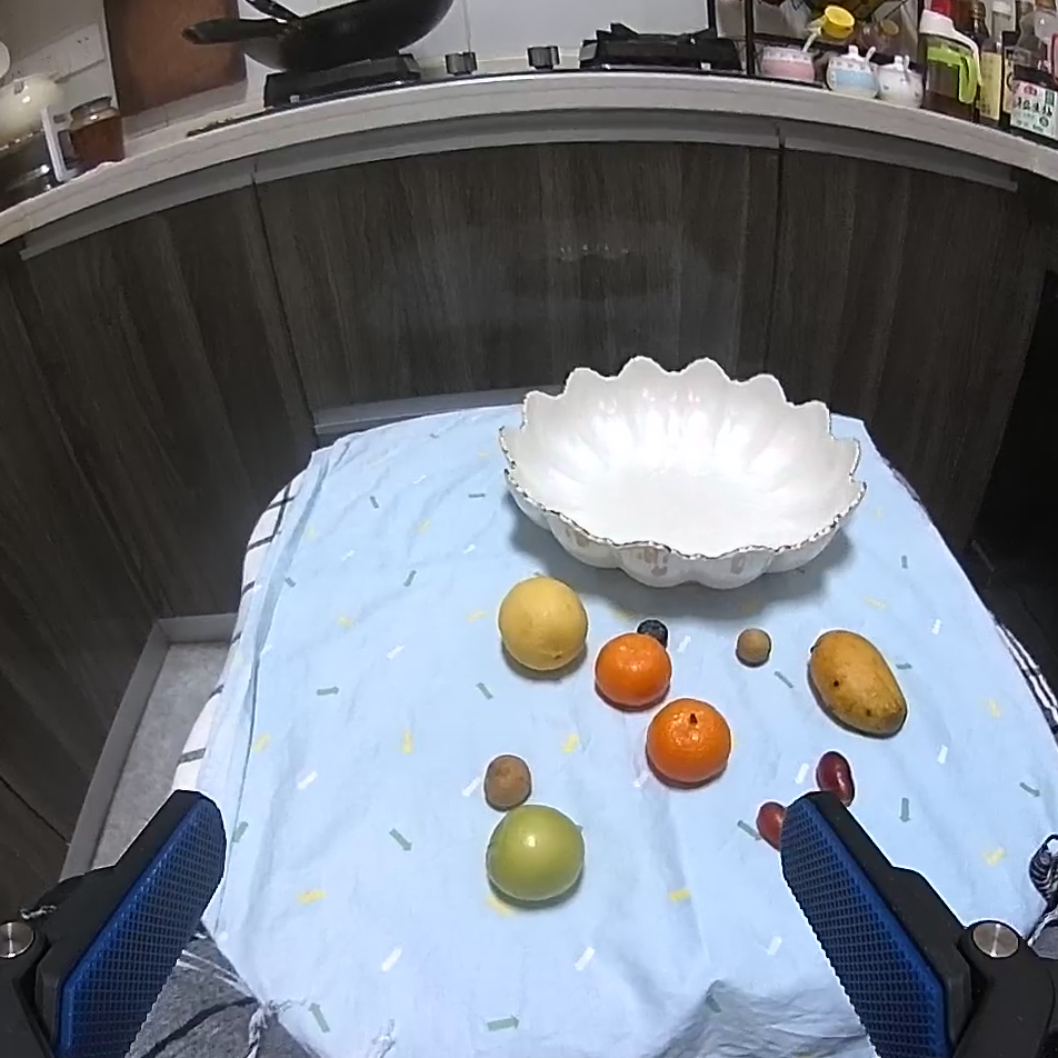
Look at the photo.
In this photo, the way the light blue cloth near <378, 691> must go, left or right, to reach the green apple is right.
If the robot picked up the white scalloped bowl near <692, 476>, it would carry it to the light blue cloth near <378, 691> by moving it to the left in the frame.
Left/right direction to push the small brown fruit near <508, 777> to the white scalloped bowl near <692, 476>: right.
